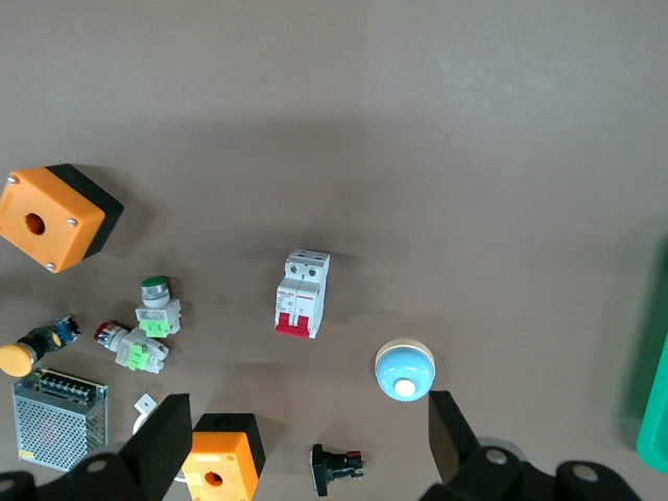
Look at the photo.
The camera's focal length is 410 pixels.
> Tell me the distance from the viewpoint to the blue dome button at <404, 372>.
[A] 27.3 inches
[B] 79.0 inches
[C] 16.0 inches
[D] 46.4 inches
[C]
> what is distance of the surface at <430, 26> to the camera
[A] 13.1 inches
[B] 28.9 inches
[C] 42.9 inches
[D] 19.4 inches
[A]
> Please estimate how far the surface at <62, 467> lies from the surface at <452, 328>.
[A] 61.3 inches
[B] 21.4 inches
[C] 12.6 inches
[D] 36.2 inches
[B]
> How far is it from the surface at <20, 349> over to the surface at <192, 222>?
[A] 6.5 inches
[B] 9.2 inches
[B]
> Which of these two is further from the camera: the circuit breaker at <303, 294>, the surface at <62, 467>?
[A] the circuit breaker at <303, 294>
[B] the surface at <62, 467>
[B]
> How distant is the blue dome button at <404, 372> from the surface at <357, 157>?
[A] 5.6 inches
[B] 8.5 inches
[B]
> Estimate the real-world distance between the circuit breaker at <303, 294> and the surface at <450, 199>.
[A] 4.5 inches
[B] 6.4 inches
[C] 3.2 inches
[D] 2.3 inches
[B]
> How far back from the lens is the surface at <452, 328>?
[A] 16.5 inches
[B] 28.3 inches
[A]
